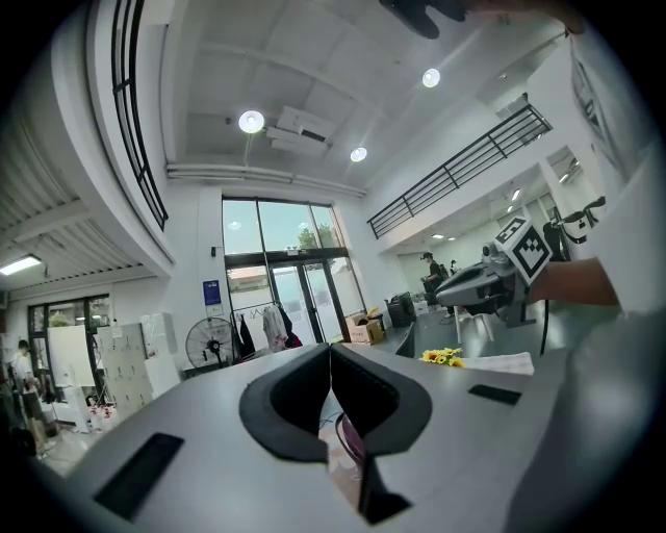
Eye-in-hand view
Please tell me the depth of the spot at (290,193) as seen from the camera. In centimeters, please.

About 430.1 centimeters.

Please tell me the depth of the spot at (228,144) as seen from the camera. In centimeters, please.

About 314.1 centimeters.

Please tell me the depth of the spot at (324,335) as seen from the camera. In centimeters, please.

About 371.9 centimeters.

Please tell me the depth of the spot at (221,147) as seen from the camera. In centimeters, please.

About 313.0 centimeters.

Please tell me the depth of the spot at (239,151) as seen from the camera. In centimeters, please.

About 349.4 centimeters.

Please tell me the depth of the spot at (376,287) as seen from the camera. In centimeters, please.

About 478.6 centimeters.

